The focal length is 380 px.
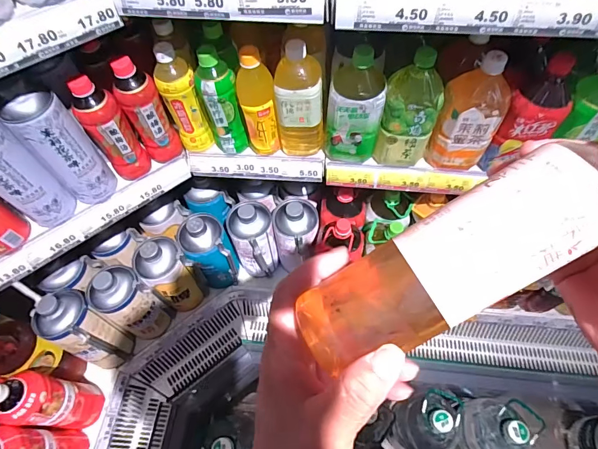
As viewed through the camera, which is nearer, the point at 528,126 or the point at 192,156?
the point at 528,126

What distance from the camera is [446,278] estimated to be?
203 millimetres

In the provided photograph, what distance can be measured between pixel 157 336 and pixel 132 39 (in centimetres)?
66.8

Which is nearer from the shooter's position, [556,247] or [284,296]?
[556,247]

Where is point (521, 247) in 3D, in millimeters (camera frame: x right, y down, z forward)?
(114, 12, 195)

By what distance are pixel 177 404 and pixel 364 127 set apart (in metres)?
0.796

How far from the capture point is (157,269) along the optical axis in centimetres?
83.0

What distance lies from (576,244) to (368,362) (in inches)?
4.77

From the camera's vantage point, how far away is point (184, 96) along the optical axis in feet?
2.046

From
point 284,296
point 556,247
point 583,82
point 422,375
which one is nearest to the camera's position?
point 556,247

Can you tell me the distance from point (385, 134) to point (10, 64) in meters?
0.526

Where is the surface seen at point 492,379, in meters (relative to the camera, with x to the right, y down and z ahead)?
(0.493, 0.394, 0.969)

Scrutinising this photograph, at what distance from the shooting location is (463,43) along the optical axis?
59.7 centimetres

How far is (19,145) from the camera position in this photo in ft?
1.782

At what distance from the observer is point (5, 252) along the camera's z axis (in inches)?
25.07

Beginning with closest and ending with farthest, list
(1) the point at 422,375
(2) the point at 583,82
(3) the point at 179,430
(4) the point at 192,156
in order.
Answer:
(2) the point at 583,82
(4) the point at 192,156
(3) the point at 179,430
(1) the point at 422,375

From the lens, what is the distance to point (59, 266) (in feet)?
2.676

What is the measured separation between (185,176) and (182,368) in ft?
1.769

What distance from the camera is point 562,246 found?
0.191 meters

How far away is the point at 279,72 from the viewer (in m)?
0.595

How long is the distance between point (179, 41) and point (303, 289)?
0.553 meters

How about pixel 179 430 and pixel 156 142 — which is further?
pixel 179 430

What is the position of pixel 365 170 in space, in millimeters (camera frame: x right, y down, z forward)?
(126, -102, 720)
